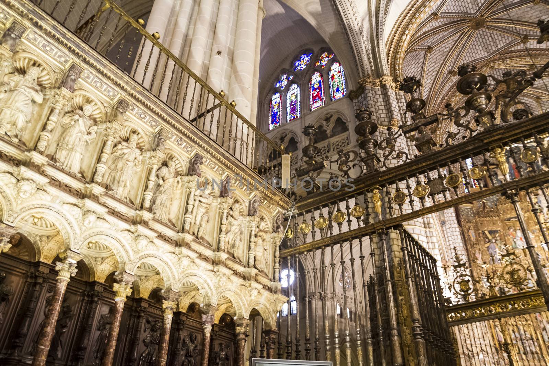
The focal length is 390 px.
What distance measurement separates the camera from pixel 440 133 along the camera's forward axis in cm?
2205

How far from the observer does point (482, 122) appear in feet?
19.0

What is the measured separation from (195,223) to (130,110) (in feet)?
5.30

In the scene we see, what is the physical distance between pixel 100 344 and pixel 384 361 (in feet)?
11.2

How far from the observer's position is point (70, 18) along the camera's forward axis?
13.8 metres

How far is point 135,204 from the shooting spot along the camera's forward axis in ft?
14.7

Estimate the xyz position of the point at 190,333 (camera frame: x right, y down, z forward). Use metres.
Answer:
(-1.22, 2.19, 5.71)

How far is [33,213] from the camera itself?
356 cm

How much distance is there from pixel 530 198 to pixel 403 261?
211cm

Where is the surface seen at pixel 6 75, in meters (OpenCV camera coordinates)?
(-2.59, -1.04, 3.79)

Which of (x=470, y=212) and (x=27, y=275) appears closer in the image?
(x=27, y=275)

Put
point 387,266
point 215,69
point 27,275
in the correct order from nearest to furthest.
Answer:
point 27,275, point 387,266, point 215,69

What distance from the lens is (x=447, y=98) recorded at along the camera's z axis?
21.9m

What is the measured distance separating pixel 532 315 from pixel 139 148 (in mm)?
14474

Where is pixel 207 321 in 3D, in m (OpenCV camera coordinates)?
(-0.83, 1.71, 4.83)

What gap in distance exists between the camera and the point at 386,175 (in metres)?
5.99

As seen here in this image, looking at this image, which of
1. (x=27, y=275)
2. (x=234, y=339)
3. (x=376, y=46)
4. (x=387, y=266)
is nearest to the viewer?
(x=27, y=275)

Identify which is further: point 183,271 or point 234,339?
point 234,339

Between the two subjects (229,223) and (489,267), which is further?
(489,267)

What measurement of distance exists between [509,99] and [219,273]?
15.1 feet

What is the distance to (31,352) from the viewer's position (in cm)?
400

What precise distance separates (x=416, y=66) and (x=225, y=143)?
50.2 feet

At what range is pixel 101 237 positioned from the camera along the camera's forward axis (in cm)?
395
